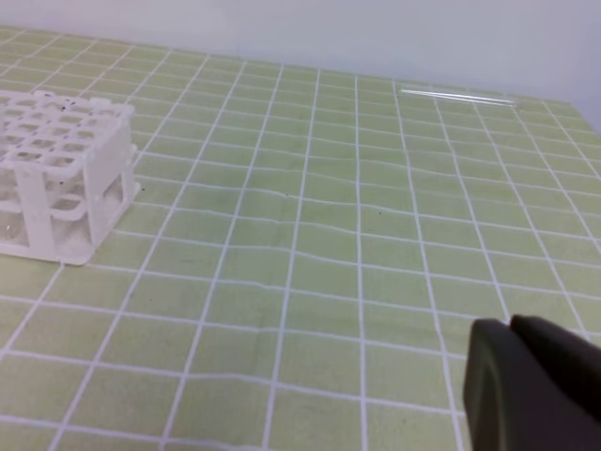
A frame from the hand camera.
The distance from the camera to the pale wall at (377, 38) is 72.9cm.
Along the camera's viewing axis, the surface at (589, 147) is 62.5cm out.
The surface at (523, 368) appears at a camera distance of 8.8cm.
